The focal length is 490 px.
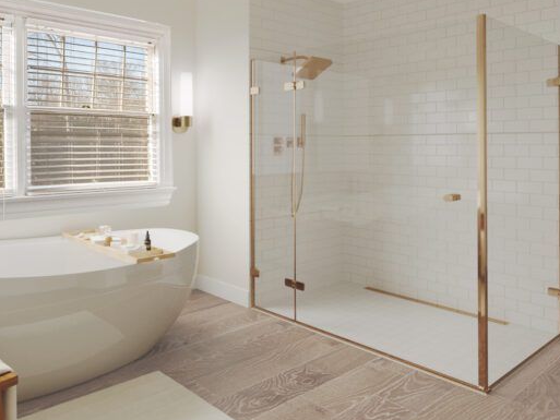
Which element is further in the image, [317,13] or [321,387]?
[317,13]

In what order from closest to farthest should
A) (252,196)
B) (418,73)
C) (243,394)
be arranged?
(243,394)
(418,73)
(252,196)

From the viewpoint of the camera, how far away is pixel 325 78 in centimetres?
344

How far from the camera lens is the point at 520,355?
10.5 feet

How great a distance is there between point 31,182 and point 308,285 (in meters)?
2.13

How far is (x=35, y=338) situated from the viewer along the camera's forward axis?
2295 mm

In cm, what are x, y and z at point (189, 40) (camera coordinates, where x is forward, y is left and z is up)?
(402, 78, 145)

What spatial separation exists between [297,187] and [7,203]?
6.60 feet

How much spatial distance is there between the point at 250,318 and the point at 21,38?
8.39ft

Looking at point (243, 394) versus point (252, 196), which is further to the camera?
point (252, 196)

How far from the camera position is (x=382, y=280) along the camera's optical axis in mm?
3865

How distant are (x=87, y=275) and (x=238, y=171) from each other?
1.68m

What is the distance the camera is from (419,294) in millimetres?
3764

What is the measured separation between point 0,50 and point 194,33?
1.60 metres

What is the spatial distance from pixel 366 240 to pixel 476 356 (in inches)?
38.9

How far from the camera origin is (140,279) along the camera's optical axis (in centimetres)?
267

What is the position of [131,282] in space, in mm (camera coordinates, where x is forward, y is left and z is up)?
(2625, 806, -379)

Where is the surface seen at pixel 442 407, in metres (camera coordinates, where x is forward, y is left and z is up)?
(2.58, -0.76, -0.93)

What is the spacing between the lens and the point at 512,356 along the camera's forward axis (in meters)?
3.18

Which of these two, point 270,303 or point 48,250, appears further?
point 270,303

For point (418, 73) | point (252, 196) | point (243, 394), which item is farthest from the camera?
point (252, 196)

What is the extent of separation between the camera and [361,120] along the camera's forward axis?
3337 millimetres

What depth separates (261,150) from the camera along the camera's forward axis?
367 centimetres
